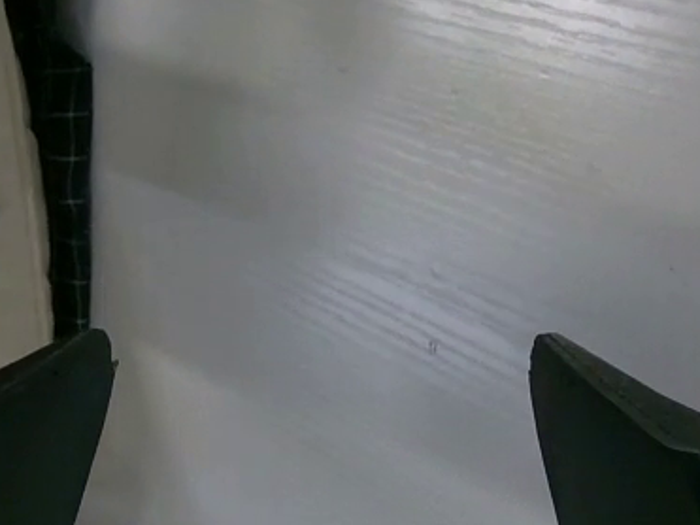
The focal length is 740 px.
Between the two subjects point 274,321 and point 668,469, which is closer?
point 668,469

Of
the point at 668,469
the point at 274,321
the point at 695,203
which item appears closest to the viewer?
the point at 668,469

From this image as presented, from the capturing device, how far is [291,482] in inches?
10.33

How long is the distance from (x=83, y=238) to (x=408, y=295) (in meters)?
0.132

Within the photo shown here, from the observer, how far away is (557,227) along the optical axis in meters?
0.195

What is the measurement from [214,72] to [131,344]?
11.2 centimetres

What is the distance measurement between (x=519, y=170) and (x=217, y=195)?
103mm

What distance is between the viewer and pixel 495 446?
220 millimetres

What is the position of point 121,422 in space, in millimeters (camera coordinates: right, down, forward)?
(-92, 64, 299)

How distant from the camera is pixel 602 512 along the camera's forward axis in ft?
0.353

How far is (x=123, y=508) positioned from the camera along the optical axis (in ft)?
1.024

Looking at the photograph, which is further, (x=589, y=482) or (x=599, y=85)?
(x=599, y=85)

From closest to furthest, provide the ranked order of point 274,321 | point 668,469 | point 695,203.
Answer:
1. point 668,469
2. point 695,203
3. point 274,321

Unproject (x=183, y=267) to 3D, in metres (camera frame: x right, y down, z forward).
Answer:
(-0.059, 0.002, 0.263)

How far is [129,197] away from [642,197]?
17.5 cm

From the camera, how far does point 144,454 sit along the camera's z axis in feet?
0.974

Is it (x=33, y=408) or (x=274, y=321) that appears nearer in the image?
(x=33, y=408)

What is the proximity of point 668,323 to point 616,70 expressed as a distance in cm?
6.5

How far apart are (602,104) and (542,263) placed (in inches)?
1.74

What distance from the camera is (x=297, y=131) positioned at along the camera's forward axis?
0.227 metres

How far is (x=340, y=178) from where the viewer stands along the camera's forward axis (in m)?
0.223

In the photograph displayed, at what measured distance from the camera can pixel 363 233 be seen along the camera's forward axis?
0.224m

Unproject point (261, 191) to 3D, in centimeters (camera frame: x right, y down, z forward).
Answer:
(-2.9, -2.3, 23.9)
